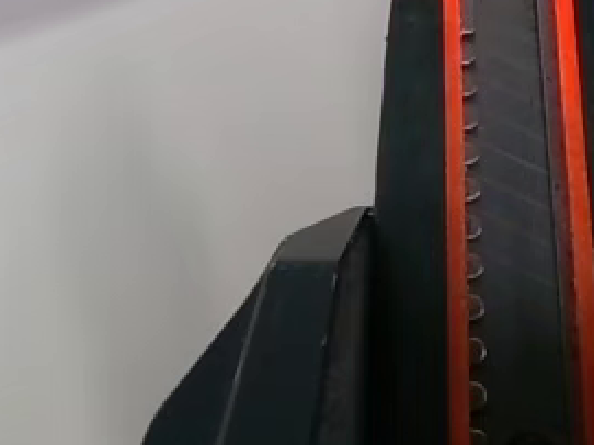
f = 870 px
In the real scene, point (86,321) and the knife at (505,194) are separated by 0.089 m, point to point.
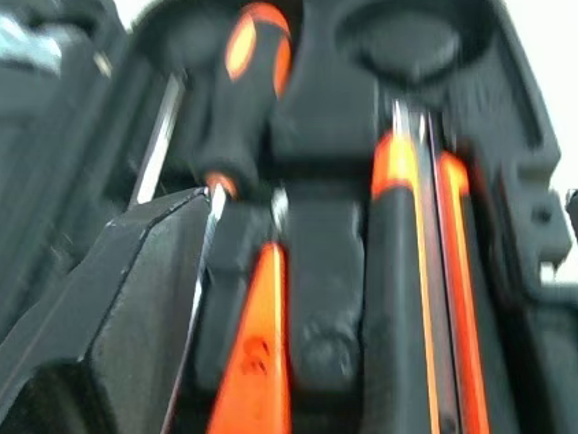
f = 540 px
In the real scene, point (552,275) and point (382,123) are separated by 0.069 m, point to point.
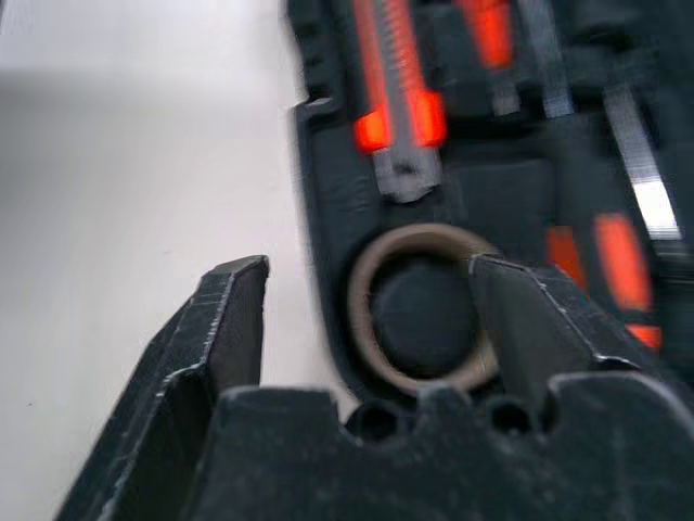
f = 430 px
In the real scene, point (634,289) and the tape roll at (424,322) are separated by 0.063 m, point to point.
